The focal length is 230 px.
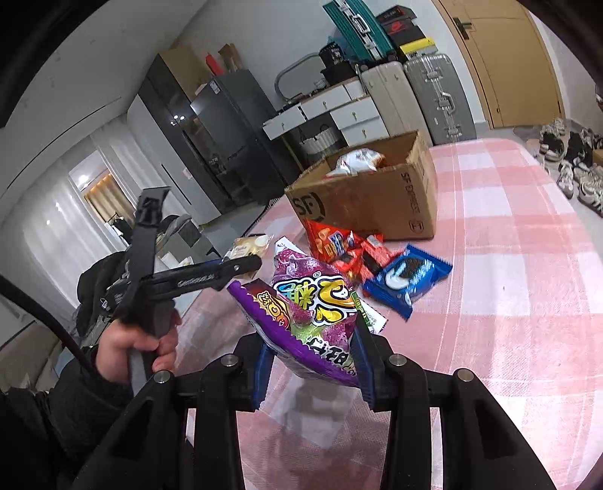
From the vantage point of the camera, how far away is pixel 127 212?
345.6 cm

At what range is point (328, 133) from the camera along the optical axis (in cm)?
170.8

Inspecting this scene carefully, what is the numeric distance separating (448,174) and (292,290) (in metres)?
0.393

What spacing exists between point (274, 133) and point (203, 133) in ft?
3.319

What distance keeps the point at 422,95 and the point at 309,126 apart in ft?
3.688

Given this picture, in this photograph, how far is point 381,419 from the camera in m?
0.147

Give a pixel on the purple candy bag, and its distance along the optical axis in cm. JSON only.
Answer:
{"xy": [313, 313], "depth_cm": 10.4}

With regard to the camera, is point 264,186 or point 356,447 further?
point 264,186

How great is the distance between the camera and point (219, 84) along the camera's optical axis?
4.994 feet

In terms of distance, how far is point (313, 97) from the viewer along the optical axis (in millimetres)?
1454

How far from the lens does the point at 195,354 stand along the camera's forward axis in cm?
33.1

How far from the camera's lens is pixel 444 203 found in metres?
0.299

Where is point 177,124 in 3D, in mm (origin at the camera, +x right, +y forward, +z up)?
(-1609, 2075, 1626)

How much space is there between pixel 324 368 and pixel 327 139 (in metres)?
1.942

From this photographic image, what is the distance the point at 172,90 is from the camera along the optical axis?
5.621 feet

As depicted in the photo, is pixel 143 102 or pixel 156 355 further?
pixel 143 102

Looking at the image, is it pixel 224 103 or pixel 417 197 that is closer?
pixel 417 197

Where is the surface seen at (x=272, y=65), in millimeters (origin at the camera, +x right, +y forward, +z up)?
(-389, 1658, 1939)
